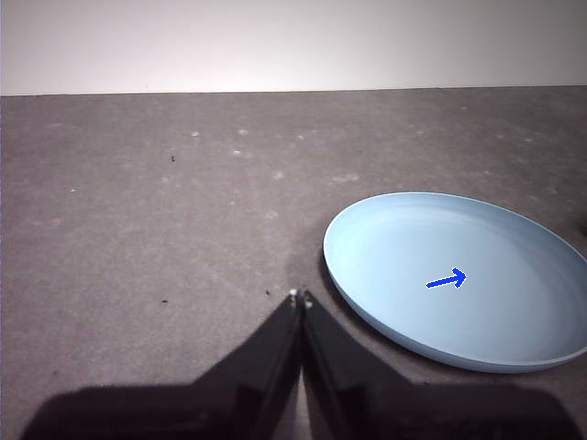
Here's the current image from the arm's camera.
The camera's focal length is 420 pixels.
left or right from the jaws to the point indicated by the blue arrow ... Right.
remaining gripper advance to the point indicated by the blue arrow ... 0.181m.
